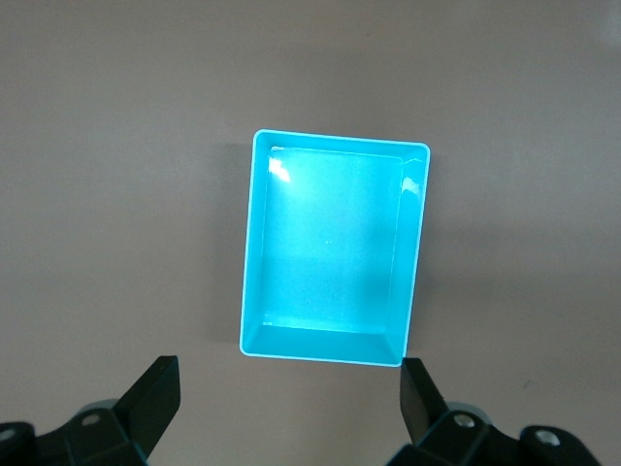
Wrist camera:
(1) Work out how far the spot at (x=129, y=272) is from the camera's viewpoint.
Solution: 0.630 meters
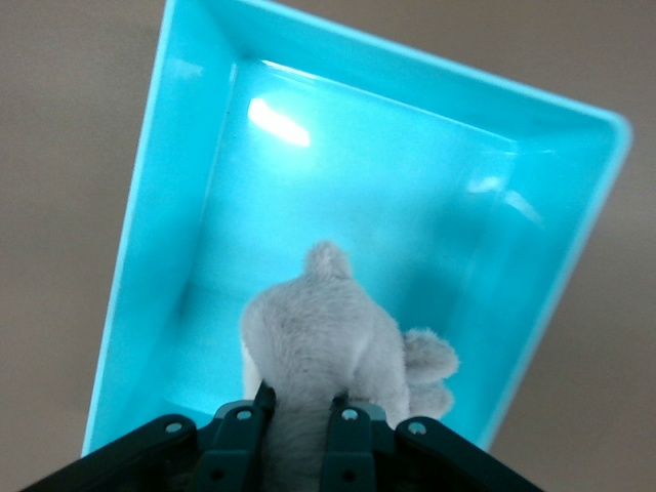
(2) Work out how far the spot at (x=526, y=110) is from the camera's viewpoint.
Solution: 0.223 meters
